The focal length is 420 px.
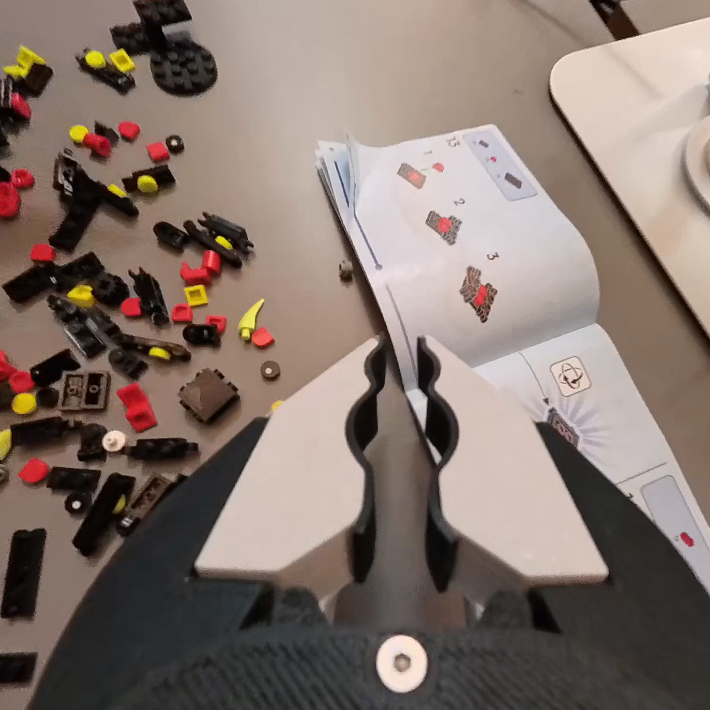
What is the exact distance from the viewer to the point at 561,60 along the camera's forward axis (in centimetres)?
24.5

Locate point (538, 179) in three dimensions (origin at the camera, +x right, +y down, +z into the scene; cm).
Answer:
(10.2, -9.6, 22.3)

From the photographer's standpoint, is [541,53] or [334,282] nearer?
[334,282]

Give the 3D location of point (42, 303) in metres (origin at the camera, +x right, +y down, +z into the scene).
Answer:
(-0.130, -0.021, 0.197)

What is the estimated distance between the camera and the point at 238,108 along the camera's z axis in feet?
0.765

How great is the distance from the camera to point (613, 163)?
0.222 m

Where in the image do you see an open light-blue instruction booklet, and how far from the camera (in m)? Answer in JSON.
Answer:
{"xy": [472, 228], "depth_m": 0.190}

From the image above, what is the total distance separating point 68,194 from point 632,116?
298mm

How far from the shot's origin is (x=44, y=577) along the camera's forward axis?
0.163 m

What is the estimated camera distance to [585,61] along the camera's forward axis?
24.6 centimetres

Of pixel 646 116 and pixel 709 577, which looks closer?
pixel 709 577

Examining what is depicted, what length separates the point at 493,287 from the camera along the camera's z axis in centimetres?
17.8

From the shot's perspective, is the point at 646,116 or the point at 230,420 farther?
the point at 646,116

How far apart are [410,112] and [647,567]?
24.3 cm

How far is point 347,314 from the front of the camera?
0.197 m

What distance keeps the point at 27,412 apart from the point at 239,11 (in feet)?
0.778

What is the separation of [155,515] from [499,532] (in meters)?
0.059

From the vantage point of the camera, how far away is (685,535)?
6.33 inches
